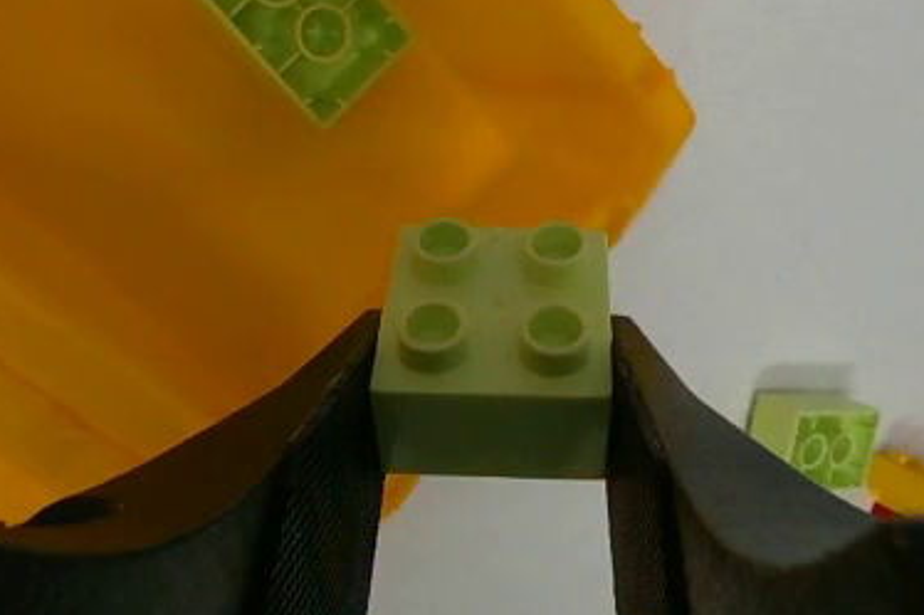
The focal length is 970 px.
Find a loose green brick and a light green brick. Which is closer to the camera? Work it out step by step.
Loose green brick: pixel (816, 438), depth ~ 35.0 cm
Light green brick: pixel (495, 349), depth ~ 13.0 cm
Depths: 13.0 < 35.0
Closer: light green brick
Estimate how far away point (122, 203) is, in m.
0.217
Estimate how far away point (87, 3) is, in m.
0.205
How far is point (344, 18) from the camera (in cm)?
22.1
